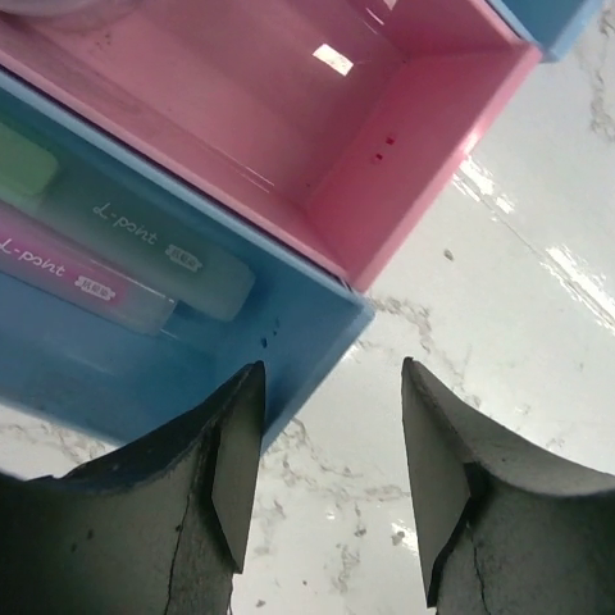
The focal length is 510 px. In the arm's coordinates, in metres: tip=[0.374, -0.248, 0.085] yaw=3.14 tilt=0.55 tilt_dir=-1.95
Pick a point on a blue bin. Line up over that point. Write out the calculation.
Blue bin: pixel (1, 338)
Where the gripper would land: (298, 295)
Error right in the picture ≈ -0.087 m
Error up in the picture ≈ 0.018 m (measured parallel to the ground, though from here the point appears below the landing spot)
Picture right, in the arm's axes = (cos(yaw), sin(yaw)) = (cos(3.14), sin(3.14)) = (-1.000, 0.002)
Picture up, in the arm's axes = (-sin(yaw), cos(yaw)) = (-0.002, -1.000)
Move = error right * picture right + error up * picture up = -0.087 * (-1.000, 0.002) + 0.018 * (-0.002, -1.000) = (0.087, -0.018) m
Goal = tip + move = (0.374, -0.248) + (0.087, -0.018) = (0.461, -0.266) m
Distance to move = sqrt(0.087^2 + (-0.018)^2) = 0.089 m
Lined up before moving (within 0.02 m)? 0.089 >= 0.02, so no
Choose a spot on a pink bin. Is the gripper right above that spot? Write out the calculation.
Pink bin: pixel (323, 115)
Where the gripper would land: (298, 295)
Error right in the picture ≈ 0.011 m
Error up in the picture ≈ 0.071 m
Picture right, in the arm's axes = (cos(yaw), sin(yaw)) = (cos(3.14), sin(3.14)) = (-1.000, 0.002)
Picture up, in the arm's axes = (-sin(yaw), cos(yaw)) = (-0.002, -1.000)
Move = error right * picture right + error up * picture up = 0.011 * (-1.000, 0.002) + 0.071 * (-0.002, -1.000) = (-0.011, -0.071) m
Goal = tip + move = (0.374, -0.248) + (-0.011, -0.071) = (0.363, -0.319) m
Distance to move = sqrt((-0.011)^2 + (-0.071)^2) = 0.072 m
Lined up (within 0.02 m)? 0.072 >= 0.02, so no
